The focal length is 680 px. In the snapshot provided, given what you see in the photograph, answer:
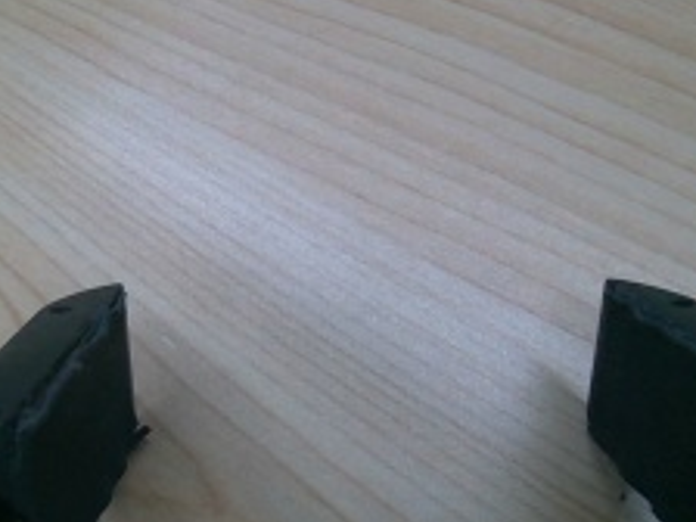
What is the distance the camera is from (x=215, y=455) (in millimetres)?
100

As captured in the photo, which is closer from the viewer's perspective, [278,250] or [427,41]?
[278,250]

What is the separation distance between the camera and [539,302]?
117 millimetres

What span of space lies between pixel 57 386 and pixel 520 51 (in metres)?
0.120

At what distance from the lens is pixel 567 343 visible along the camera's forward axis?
0.371 feet

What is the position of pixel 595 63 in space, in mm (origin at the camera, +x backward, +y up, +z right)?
(-147, 42, 52)

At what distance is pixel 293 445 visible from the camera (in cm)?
10.1

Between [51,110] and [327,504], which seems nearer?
[327,504]

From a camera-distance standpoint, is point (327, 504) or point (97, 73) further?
point (97, 73)

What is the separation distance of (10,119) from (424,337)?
0.302ft

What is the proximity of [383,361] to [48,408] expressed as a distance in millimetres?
58

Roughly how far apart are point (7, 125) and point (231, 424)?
7.7cm

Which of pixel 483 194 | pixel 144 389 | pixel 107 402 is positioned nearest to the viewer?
pixel 107 402

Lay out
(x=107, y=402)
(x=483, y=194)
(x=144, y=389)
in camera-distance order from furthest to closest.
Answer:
(x=483, y=194) > (x=144, y=389) > (x=107, y=402)

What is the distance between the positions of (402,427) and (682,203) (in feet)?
0.227

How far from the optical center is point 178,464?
99mm

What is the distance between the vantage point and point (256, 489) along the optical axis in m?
0.098

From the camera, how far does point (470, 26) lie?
0.151m

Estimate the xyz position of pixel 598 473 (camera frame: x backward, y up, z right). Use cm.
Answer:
(-10.2, -3.2, 3.7)

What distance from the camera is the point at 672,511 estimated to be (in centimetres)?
7.7

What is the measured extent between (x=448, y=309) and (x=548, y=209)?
2.9cm

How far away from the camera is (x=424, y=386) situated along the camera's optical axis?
108 millimetres

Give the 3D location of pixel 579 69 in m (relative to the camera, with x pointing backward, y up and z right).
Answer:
(-0.146, 0.040, 0.048)
